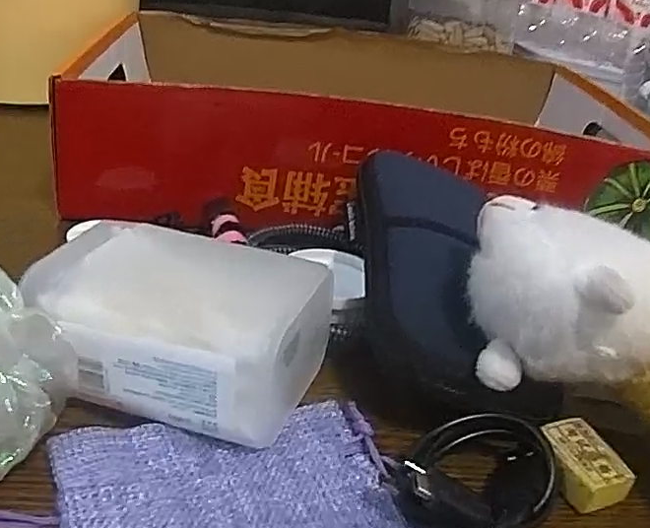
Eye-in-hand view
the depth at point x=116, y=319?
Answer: 0.200 meters
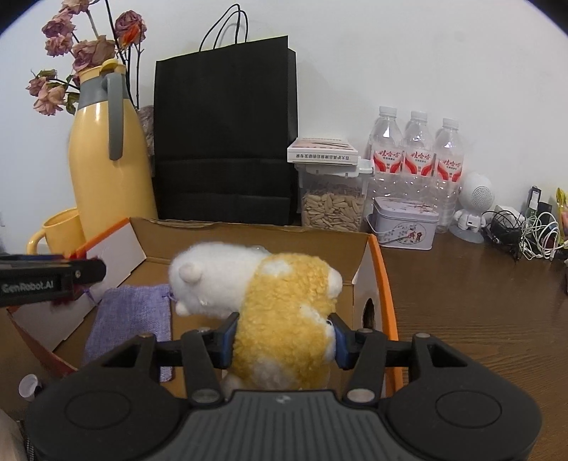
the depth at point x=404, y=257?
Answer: 0.375 meters
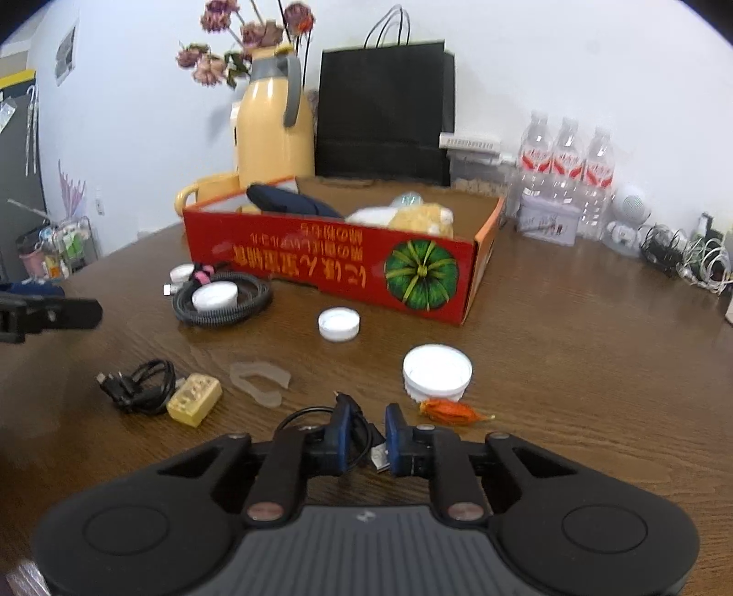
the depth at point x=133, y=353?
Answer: 0.226 meters
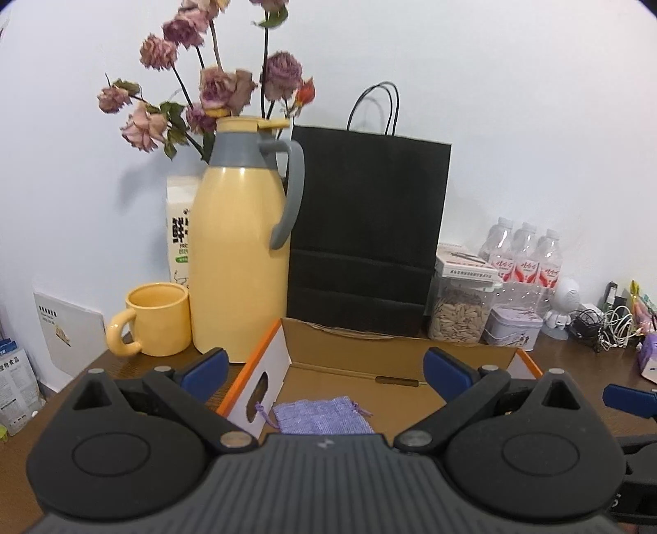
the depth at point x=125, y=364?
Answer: 0.337 meters
